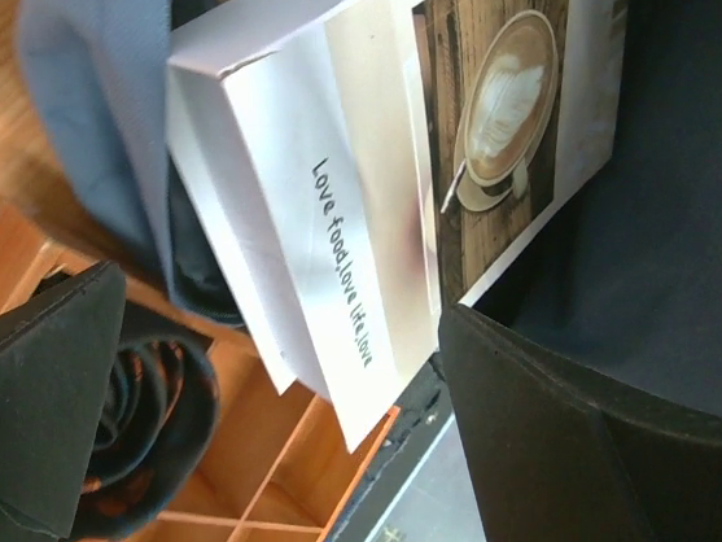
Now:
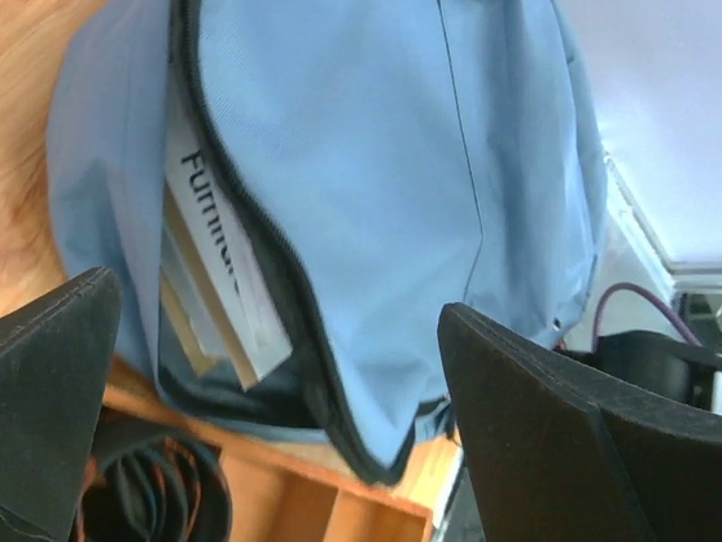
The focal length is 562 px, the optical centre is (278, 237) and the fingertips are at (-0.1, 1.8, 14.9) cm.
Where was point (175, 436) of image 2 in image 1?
[166, 337]
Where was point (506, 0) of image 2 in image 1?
out of view
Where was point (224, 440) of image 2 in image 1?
[218, 332]
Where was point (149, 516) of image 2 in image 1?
[118, 406]
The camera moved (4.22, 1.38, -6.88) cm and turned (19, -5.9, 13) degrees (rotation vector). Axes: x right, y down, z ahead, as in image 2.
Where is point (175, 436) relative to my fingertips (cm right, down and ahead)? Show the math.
Match in image 1: (166, 337)
Lens distortion: small
Corrected for the turn = (166, 337) rotated by (-19, 5.9, -13) degrees = (266, 565)
Parallax in y = 565 - 436 = 129 px
Pixels from centre = 565 - 237 = 328 px
Depth = (focal length × move down - pixels from centre × move ahead) / parallax = (562 × 1.38 - 328 × (-6.88)) / 129 = (775.56 - (-2256.64)) / 129 = 3032.2 / 129 = 23.5 cm
Right of the camera = (x - centre x) × depth / focal length = (175 - 278) × 23.5 / 562 = -4.3 cm
Down from the camera = (y - centre y) × depth / focal length = (436 - 237) × 23.5 / 562 = 8.3 cm
From the fingertips = (right, down, depth) - fingertips = (-4.3, 8.3, 23.5) - (-0.1, 1.8, 14.9) = (-4.2, 6.5, 8.6) cm
Between the fingers? no
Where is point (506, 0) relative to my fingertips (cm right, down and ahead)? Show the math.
Match in image 1: out of view, so can't triangulate
Depth by eye ≈ 31.4 cm
Right of the camera ≈ 12.9 cm
Down from the camera ≈ -13.4 cm
From the fingertips = (right, down, depth) - fingertips = (12.9, -13.4, 31.4) - (-0.1, 1.8, 14.9) = (13.0, -15.2, 16.5) cm
Between the fingers? no
